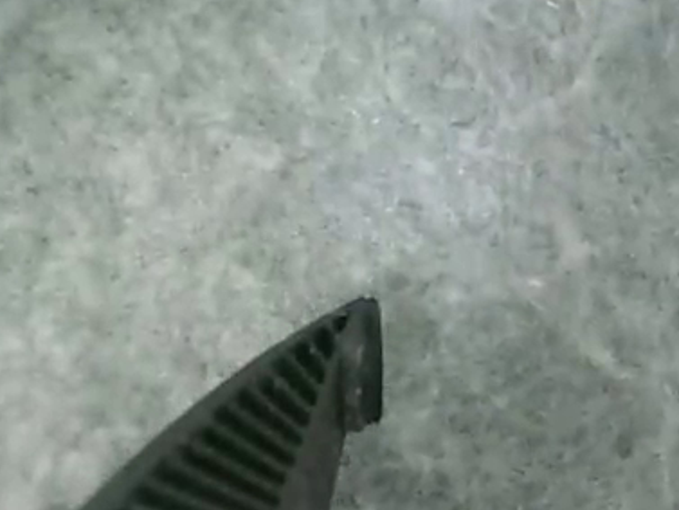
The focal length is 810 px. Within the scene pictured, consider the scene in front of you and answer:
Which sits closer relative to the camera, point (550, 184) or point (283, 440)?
point (283, 440)

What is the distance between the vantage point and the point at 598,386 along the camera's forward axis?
0.151 m

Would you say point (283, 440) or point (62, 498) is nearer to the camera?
point (283, 440)

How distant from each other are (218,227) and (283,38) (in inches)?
1.41

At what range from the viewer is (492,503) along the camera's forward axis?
0.480 feet

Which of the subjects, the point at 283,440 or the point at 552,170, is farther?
the point at 552,170

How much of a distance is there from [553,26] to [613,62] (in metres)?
0.014

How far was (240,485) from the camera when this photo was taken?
94 millimetres

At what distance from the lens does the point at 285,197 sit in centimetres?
14.4

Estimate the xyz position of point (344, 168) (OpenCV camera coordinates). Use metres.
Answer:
(0.001, -0.016, 0.146)

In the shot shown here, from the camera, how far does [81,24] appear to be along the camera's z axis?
0.465ft

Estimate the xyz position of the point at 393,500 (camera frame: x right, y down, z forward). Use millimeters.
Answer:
(10, 42, 144)

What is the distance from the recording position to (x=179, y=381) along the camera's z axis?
0.140 meters

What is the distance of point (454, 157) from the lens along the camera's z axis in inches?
5.88

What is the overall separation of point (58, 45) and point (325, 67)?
4.4cm

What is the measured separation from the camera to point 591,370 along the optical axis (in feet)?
0.494

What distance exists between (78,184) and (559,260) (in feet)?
0.281

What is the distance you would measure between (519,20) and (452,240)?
0.150 feet

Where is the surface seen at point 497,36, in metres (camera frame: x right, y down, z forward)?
(0.030, -0.042, 0.152)

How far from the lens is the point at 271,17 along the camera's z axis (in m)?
0.147
